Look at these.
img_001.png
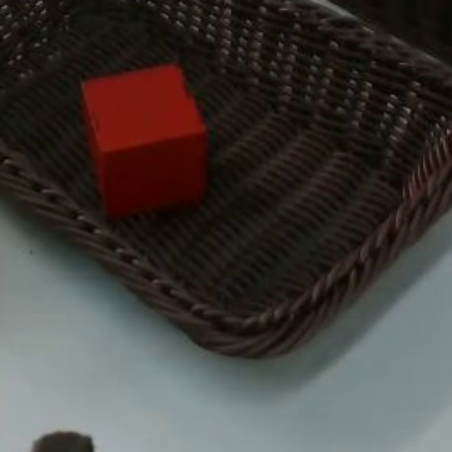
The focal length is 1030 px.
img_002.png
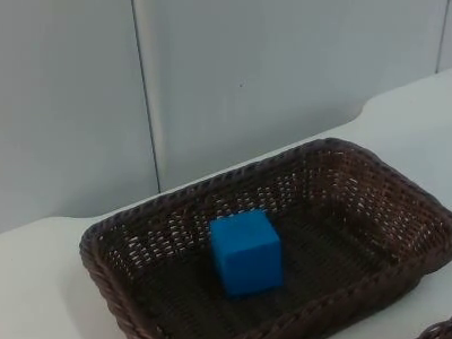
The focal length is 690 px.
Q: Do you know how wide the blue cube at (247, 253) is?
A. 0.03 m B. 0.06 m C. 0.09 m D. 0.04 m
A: B
